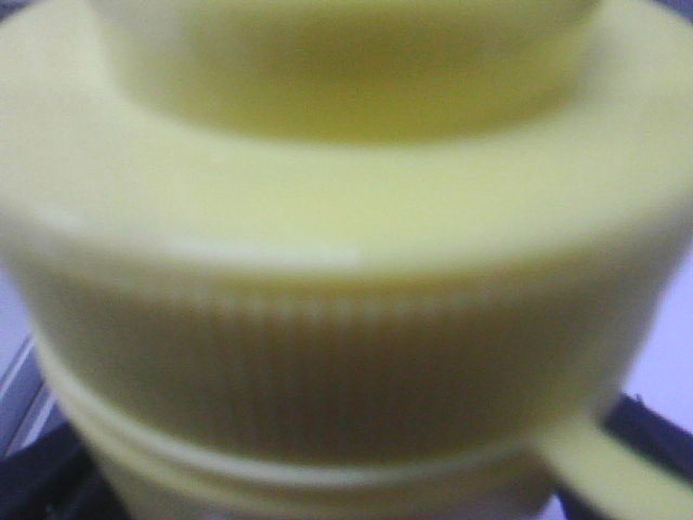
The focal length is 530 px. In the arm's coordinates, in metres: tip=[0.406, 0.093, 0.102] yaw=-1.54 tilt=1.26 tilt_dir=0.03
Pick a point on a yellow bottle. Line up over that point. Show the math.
Yellow bottle: pixel (342, 254)
Spot straight below the gripper: (357, 403)
Offset right in the image ≈ -0.003 m
Offset up in the image ≈ 0.029 m
Image right, in the arm's axes = (cos(yaw), sin(yaw)) = (cos(-1.54), sin(-1.54)) = (0.031, -1.000)
Image up, in the arm's axes = (-sin(yaw), cos(yaw)) = (1.000, 0.031)
Move = offset right · image right + offset up · image up = -0.003 · (0.031, -1.000) + 0.029 · (1.000, 0.031) = (0.029, 0.004) m
New position = tip + move = (0.406, 0.093) + (0.029, 0.004) = (0.435, 0.097) m
Length of the move = √(0.029² + 0.004²) = 0.029 m
Already lined up (within 0.02 m)? 0.029 ≥ 0.02, so no
